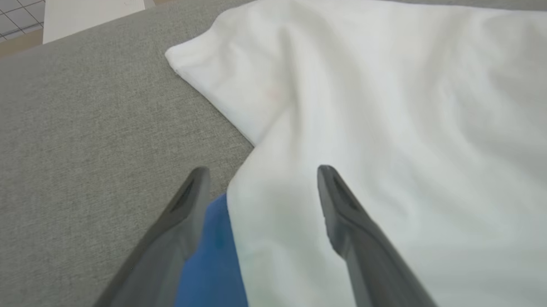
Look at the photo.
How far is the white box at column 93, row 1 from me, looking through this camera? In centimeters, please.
54.8 centimeters or so.
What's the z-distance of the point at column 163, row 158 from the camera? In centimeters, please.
About 15.2 centimeters.
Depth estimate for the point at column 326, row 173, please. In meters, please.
The camera is 0.099 meters from the point at column 326, row 173.
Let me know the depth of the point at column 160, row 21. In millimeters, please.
It's about 206 millimeters away.
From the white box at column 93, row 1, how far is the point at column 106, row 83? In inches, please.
They're about 21.1 inches apart.
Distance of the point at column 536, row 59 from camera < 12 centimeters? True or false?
false
